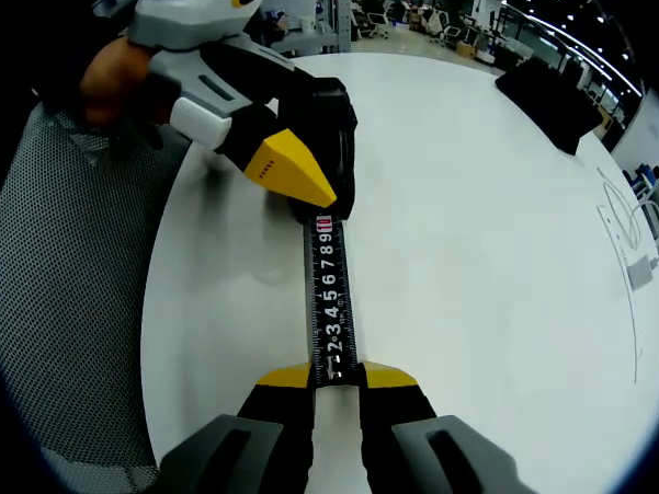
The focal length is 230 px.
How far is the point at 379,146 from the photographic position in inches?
8.09

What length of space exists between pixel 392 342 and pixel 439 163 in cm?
16.5

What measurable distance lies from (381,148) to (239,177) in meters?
0.14

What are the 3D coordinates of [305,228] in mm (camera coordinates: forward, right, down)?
(160, -17, -13)

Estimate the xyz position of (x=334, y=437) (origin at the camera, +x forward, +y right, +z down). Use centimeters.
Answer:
(10.2, 0.3, 11.1)

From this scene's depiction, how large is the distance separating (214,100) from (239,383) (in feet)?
0.53

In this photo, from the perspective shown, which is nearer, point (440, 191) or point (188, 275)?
point (188, 275)

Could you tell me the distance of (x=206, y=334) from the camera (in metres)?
0.13

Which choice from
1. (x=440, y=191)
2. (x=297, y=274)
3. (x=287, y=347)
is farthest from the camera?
(x=440, y=191)

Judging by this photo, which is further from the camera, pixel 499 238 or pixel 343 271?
pixel 499 238

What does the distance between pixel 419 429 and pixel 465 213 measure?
0.549 feet

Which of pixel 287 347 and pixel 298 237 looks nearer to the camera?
pixel 287 347

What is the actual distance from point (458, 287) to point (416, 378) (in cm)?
6.7

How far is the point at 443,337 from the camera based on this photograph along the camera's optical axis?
0.412ft

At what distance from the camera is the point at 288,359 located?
4.97 inches

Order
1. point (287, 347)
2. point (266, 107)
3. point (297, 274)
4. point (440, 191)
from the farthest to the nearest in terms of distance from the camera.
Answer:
point (440, 191) > point (297, 274) > point (287, 347) > point (266, 107)

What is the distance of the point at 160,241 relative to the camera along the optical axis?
0.563ft

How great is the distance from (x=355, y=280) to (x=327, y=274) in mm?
23

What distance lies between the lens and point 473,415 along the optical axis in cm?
9.9

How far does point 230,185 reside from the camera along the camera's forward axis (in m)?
0.19

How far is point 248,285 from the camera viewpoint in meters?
0.15

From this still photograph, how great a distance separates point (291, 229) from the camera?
16.7 centimetres

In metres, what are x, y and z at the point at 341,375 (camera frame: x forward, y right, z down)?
(0.109, 0.006, 0.067)
